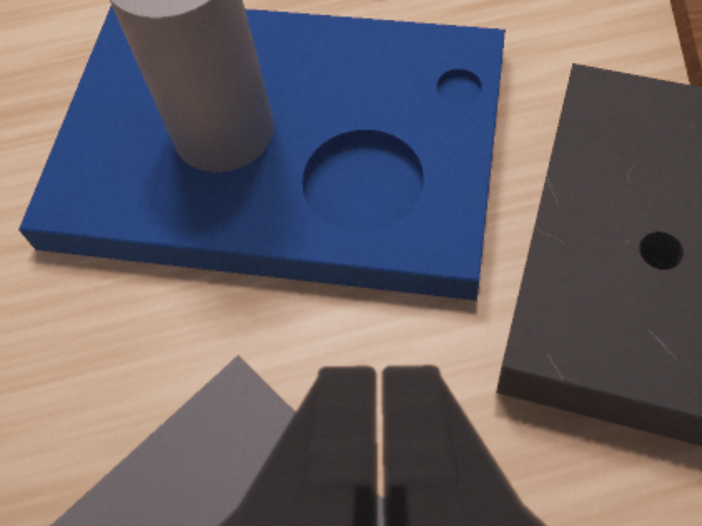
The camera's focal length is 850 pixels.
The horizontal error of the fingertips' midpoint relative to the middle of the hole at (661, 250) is 9.9cm.
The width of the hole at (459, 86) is 1.4cm.
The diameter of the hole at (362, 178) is 3.5cm.
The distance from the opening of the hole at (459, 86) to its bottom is 0.4cm.
